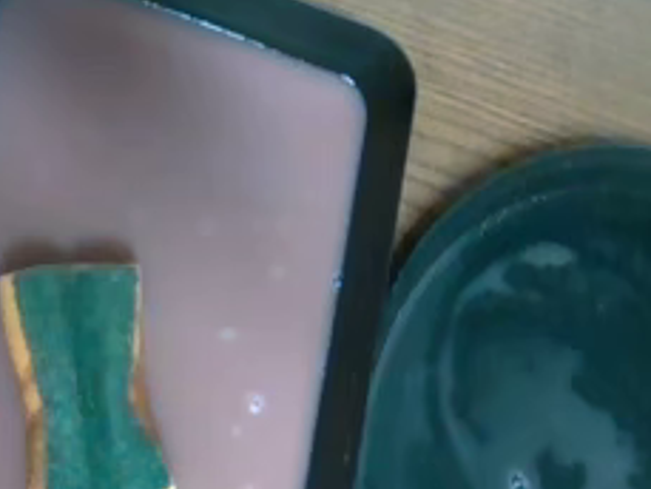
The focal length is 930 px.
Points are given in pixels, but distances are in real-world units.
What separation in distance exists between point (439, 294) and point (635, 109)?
17.5 centimetres

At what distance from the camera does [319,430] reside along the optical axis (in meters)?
0.39

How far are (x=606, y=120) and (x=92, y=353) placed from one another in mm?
312

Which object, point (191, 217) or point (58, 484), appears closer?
point (58, 484)

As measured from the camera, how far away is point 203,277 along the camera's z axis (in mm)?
383

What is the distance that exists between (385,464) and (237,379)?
0.08 meters

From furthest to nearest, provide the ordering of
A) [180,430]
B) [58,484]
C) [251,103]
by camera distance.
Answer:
[251,103]
[180,430]
[58,484]

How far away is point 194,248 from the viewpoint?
385 millimetres

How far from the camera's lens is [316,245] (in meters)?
0.41

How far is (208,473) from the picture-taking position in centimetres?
36.3

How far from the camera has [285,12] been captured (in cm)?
41.6

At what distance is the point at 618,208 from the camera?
483 mm

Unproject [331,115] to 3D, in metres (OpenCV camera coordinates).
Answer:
(0.002, -0.059, 0.430)

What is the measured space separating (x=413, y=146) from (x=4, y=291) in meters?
0.21

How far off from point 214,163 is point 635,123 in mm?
246

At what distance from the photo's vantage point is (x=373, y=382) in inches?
15.41

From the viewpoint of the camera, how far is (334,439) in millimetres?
383

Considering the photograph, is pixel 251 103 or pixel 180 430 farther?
pixel 251 103

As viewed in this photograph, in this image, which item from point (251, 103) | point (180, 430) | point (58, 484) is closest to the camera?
point (58, 484)

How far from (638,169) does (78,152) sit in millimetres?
282

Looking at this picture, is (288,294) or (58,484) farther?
(288,294)

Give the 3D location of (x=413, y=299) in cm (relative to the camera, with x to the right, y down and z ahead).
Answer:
(3.9, 2.5, 41.9)

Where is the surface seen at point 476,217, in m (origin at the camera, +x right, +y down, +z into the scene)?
(0.069, -0.012, 0.440)
